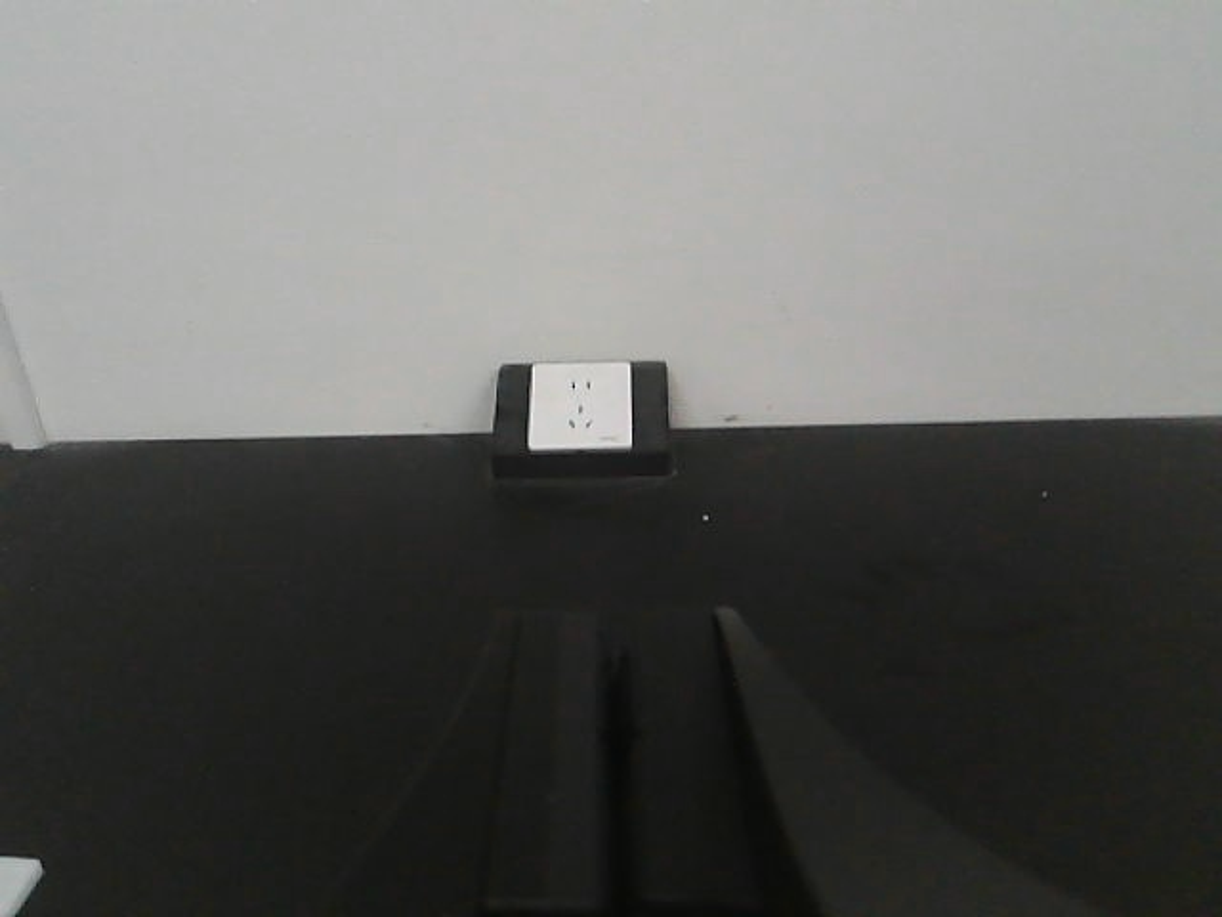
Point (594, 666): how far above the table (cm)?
approximately 31.9 cm
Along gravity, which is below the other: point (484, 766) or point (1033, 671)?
point (1033, 671)
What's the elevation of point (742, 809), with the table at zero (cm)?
approximately 31.9 cm
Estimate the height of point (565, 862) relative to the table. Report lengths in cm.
approximately 32.4 cm
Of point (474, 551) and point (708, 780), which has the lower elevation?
point (474, 551)
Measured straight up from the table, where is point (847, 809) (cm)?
approximately 32.4 cm
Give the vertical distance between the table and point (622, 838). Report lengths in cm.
approximately 32.1 cm
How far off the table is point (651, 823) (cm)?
approximately 32.0 cm
